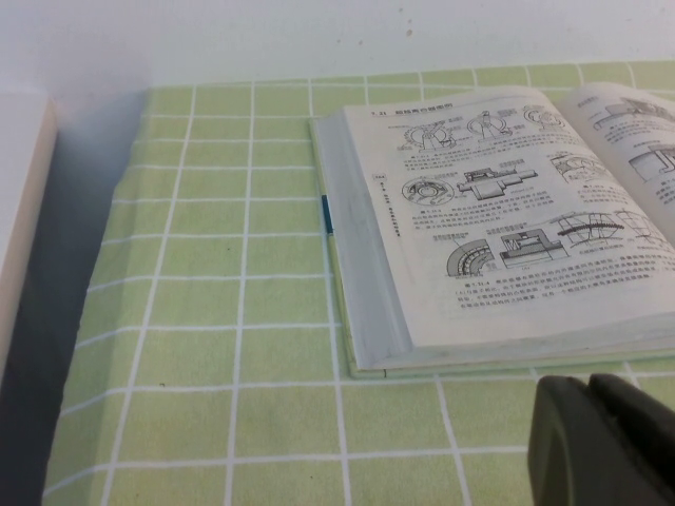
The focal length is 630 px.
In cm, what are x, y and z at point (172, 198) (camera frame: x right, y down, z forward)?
(-10.9, -4.3, 43.3)

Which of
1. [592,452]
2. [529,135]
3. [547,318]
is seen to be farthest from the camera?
[529,135]

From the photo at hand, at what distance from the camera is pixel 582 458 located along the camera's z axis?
0.083 metres

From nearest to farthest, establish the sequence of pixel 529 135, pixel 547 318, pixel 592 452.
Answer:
pixel 592 452 → pixel 547 318 → pixel 529 135

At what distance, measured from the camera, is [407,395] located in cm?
30.7

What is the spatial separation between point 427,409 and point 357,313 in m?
0.068

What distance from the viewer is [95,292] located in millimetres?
367

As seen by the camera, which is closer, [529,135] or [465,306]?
[465,306]

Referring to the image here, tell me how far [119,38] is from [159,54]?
1.30 inches

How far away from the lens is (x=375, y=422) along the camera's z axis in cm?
29.6

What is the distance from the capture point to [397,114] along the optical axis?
1.648ft

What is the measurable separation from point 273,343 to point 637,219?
222 mm

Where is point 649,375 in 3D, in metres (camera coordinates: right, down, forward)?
(0.158, 0.057, 0.323)

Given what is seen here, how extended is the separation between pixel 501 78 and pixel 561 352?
335 mm

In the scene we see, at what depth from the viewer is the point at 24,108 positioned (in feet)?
1.742

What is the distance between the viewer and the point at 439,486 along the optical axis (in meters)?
0.271

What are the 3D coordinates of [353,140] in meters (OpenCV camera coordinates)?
(0.015, -0.090, 0.474)

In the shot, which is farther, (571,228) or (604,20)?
(604,20)

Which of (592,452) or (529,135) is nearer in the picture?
(592,452)

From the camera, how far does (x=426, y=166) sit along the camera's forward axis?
441 mm

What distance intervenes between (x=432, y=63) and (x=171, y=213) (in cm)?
29.5

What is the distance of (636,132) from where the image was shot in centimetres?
46.4

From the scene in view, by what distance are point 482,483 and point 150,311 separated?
0.631ft
